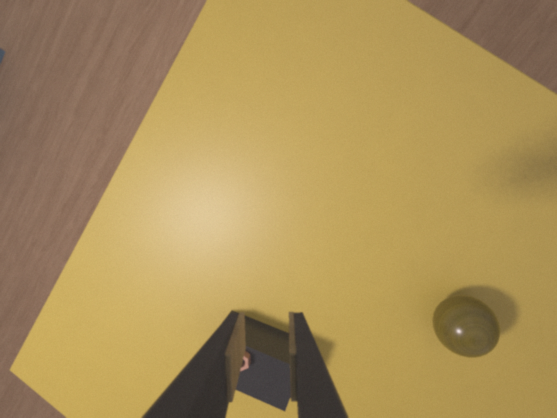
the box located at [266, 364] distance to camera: 39 centimeters
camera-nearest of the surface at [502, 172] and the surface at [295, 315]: the surface at [295, 315]
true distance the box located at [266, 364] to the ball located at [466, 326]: 22 centimeters
